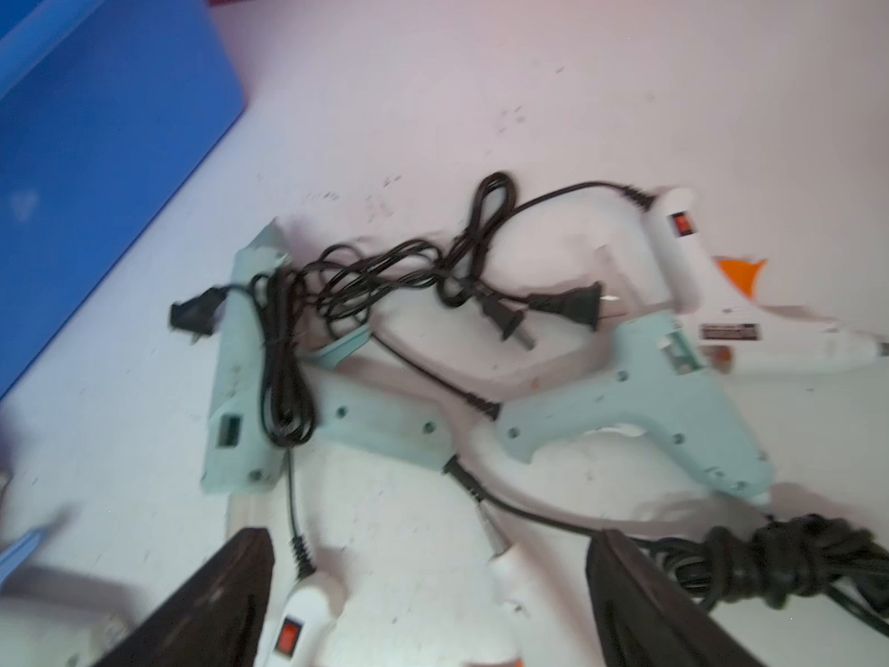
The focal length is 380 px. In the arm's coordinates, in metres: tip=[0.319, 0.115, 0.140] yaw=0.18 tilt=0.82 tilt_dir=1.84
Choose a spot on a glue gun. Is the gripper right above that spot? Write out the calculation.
Glue gun: at (752, 340)
Going straight down, the gripper lands at: (461, 514)
Offset right in the image ≈ 0.165 m
Offset up in the image ≈ 0.087 m
Image right, in the arm's axes = (cos(yaw), sin(yaw)) = (cos(0.18), sin(0.18)) = (0.984, 0.179)
Image up, in the arm's axes = (-sin(yaw), cos(yaw)) = (-0.179, 0.984)
Move = offset right × image right + offset up × image up = 0.165 × (0.984, 0.179) + 0.087 × (-0.179, 0.984) = (0.147, 0.115) m
New position = tip + move = (0.319, 0.115) + (0.147, 0.115) = (0.466, 0.230) m
Distance to move = √(0.147² + 0.115²) = 0.187 m
Lined up (within 0.02 m)? 0.187 ≥ 0.02, so no
